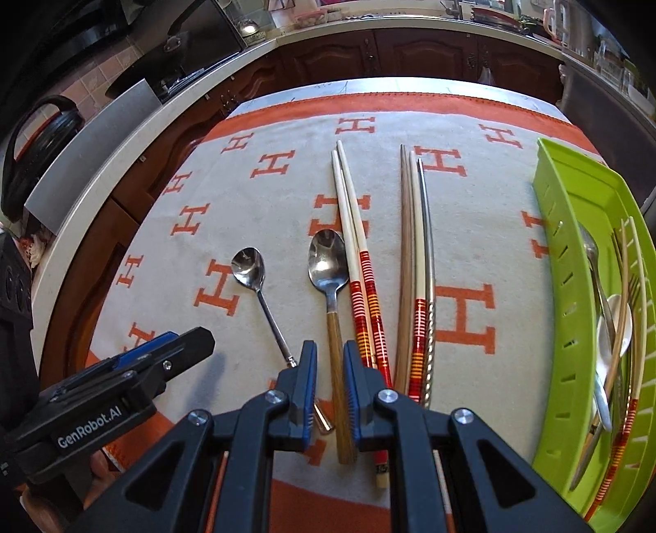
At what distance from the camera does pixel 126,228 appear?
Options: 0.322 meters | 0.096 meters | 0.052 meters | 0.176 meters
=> 0.322 meters
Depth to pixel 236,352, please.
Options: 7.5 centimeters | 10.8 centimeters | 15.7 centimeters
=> 15.7 centimeters
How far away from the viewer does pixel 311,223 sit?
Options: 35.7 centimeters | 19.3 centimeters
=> 19.3 centimeters
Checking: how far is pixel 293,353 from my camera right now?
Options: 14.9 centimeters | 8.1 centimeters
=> 14.9 centimeters
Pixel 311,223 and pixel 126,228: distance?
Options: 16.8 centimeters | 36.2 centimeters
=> 36.2 centimeters
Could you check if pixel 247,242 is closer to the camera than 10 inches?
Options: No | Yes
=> Yes
